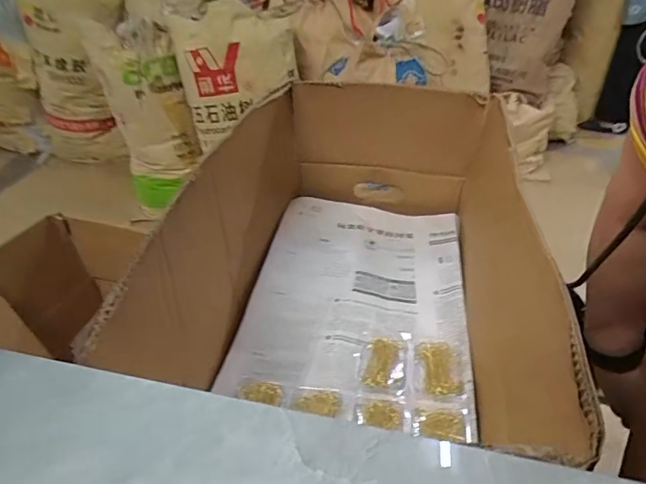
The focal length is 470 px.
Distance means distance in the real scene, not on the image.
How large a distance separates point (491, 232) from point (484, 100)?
0.21 metres

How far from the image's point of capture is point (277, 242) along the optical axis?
2.575ft

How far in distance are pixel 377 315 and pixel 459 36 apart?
4.444 feet

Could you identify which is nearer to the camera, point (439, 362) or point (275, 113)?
point (439, 362)

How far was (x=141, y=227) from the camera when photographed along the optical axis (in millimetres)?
1874

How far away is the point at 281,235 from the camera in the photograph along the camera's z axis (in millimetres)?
794

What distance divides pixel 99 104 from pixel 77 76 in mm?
166

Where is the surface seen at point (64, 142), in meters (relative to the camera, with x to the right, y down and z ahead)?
(-1.284, -0.496, 2.361)

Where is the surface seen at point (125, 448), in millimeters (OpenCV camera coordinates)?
(-79, 83, 190)

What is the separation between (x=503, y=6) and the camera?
1.80 metres

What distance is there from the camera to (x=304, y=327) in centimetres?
65.9

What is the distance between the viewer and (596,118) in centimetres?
238.1

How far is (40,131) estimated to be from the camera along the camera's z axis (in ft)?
7.89

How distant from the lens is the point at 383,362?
593mm

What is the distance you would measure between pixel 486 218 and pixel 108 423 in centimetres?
69.7

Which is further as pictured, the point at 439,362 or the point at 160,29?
the point at 160,29

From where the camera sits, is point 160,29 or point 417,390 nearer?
point 417,390

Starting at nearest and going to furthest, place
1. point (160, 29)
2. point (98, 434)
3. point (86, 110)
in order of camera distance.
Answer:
point (98, 434)
point (160, 29)
point (86, 110)

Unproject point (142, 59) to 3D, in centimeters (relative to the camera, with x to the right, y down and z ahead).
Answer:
(-67.5, -68.5, 177.4)

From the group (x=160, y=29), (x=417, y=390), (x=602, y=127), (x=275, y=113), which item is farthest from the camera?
(x=602, y=127)

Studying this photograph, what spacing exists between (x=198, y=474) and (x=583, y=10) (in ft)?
7.54

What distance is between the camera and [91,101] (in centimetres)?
213.9

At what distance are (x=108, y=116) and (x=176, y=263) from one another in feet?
6.40
